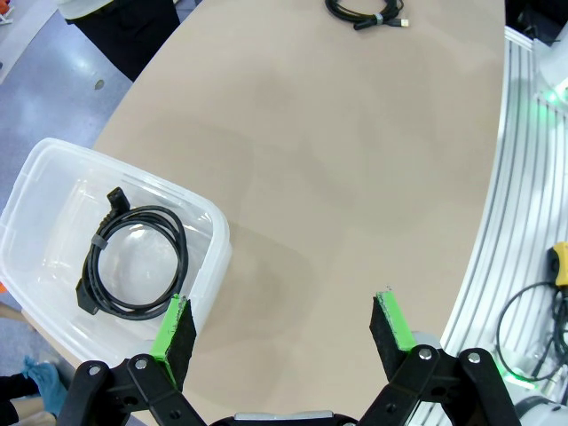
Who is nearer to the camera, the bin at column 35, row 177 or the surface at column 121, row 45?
the bin at column 35, row 177
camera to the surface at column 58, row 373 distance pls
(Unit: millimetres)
roughly 1265 millimetres
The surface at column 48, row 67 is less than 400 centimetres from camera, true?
yes
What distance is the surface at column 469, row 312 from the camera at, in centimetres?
roughly 48.4 centimetres
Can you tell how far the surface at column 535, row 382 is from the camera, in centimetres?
roughly 37.9 centimetres
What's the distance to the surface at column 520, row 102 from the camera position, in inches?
roughly 22.5 inches
